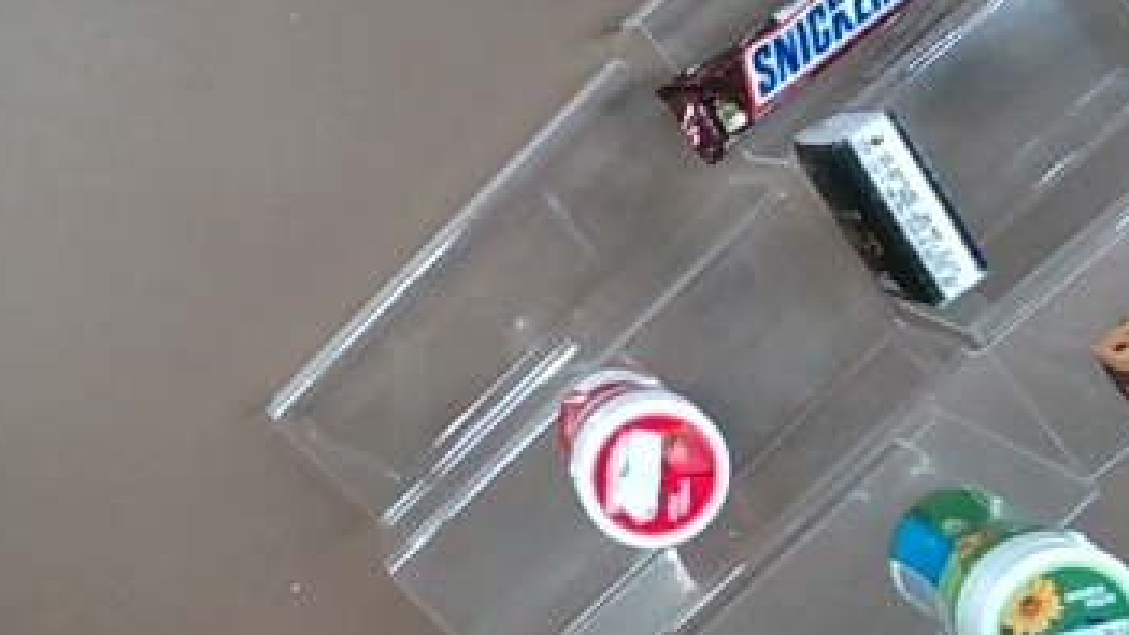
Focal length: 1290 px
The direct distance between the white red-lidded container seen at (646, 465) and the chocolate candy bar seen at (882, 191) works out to 119 mm.
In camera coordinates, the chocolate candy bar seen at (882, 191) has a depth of 420 mm.
